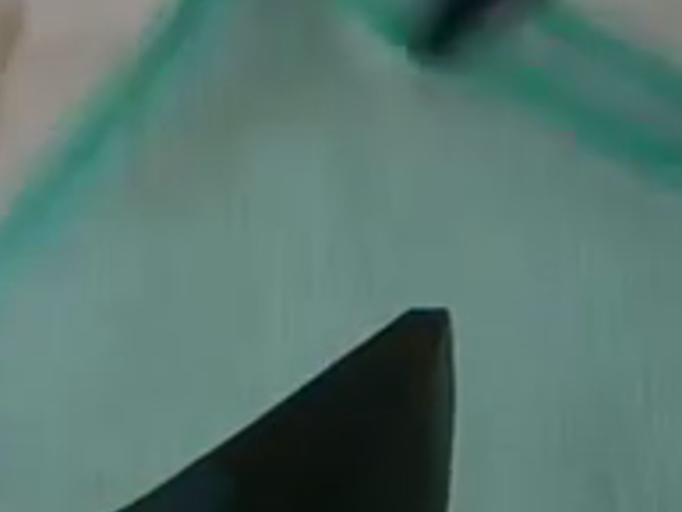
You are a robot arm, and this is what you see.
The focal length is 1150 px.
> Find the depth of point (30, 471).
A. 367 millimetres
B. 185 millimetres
B
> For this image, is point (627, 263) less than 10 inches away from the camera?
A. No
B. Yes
B
